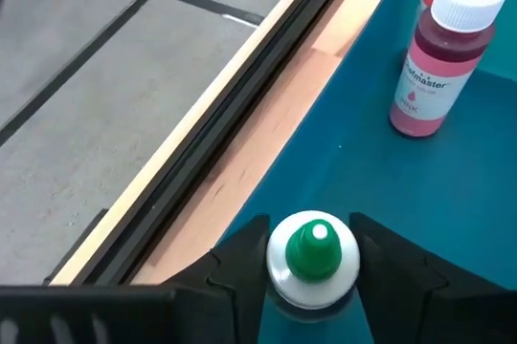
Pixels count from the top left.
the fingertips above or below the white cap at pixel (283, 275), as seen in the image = above
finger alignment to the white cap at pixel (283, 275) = left by 0.01 metres; down by 0.00 metres
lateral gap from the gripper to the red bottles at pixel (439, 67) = right by 0.07 metres
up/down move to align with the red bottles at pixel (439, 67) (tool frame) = up by 0.05 metres
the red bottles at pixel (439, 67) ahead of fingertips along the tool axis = 0.07 metres
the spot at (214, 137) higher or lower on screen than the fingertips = higher
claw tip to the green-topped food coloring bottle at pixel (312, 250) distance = 0.03 metres
